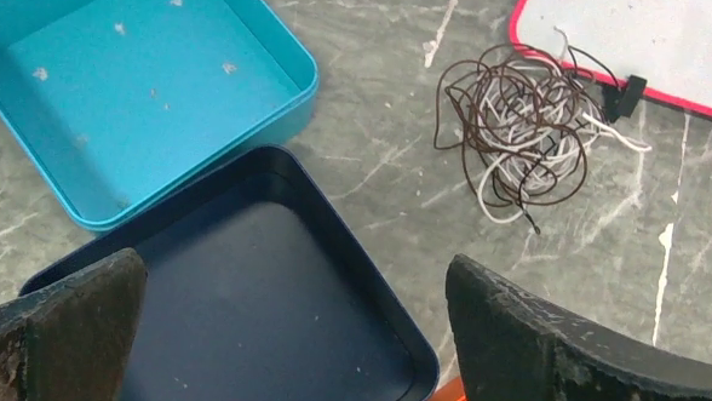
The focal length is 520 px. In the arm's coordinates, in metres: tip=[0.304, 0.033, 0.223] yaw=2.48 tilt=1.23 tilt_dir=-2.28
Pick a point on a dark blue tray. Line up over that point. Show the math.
Dark blue tray: pixel (263, 304)
Where the gripper would land: (263, 330)
Gap right in the picture ≈ 0.000 m
Gap up in the picture ≈ 0.016 m
Picture right, in the arm's axes = (cos(yaw), sin(yaw)) = (cos(2.48), sin(2.48)) = (-0.789, 0.614)
Picture up, in the arm's axes = (-sin(yaw), cos(yaw)) = (-0.614, -0.789)
Move = gap right × picture right + gap up × picture up = 0.000 × (-0.789, 0.614) + 0.016 × (-0.614, -0.789) = (-0.010, -0.013) m
Target = tip + move = (0.304, 0.033) + (-0.010, -0.013) = (0.294, 0.020) m
Distance to move = √((-0.010)² + (-0.013)²) = 0.016 m
Lined up before the move (within 0.02 m)? 0.016 < 0.02, so yes
